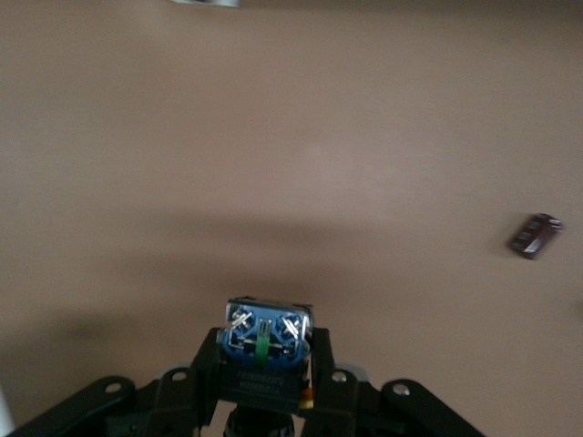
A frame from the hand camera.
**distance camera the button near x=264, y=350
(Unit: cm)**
13.7

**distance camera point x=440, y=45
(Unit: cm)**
41.9

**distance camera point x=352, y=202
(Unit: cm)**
44.1

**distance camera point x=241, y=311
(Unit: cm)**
14.4

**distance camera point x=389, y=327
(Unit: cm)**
44.8

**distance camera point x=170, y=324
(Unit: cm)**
47.1

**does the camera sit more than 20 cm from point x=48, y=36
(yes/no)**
yes

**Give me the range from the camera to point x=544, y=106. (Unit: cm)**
41.5

